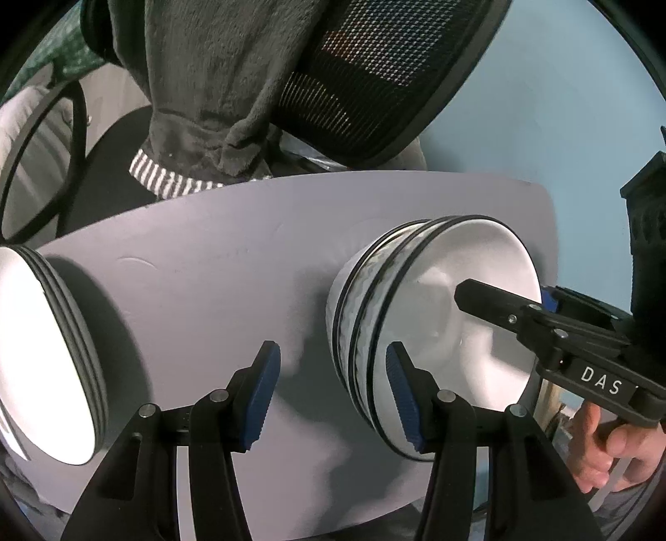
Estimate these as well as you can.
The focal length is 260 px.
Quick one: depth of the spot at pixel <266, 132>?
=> 298 mm
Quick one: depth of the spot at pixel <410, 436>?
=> 68 mm
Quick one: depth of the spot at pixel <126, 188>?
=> 285 mm
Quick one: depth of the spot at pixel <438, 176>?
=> 183 mm
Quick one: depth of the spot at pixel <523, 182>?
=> 217 mm
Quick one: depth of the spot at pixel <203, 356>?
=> 149 mm
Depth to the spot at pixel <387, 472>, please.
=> 205 mm
